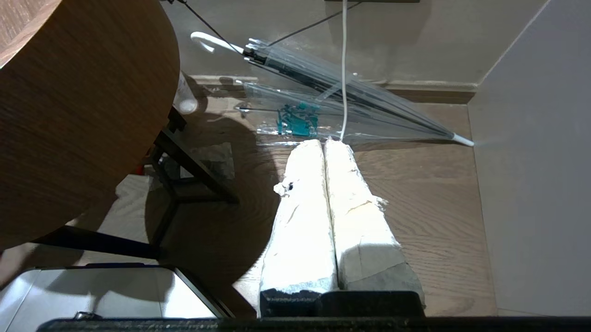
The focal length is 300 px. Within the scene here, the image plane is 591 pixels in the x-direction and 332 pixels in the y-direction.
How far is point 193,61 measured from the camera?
733mm

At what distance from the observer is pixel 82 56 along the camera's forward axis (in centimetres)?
21.9

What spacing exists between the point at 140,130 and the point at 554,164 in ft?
2.015

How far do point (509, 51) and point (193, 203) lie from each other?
0.786m

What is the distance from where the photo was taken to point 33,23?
0.190m

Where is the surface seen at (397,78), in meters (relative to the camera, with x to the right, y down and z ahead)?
(0.257, -0.226, 0.753)

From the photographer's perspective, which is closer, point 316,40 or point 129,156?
point 129,156

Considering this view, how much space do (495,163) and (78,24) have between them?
0.750m

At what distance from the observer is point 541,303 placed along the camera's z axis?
1.704 feet

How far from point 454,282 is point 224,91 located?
0.751 metres

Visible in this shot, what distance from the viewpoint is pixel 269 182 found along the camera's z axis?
0.756 m

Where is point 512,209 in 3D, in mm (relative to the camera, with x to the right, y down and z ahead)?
(441, 85, 599)

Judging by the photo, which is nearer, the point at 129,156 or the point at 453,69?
the point at 129,156

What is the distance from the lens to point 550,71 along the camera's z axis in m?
0.495

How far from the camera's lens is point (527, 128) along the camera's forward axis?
1.817ft

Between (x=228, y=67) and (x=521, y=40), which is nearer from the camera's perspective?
(x=521, y=40)

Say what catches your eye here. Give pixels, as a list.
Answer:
- clear folded umbrella [346, 101]

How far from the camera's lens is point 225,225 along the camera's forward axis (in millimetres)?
735
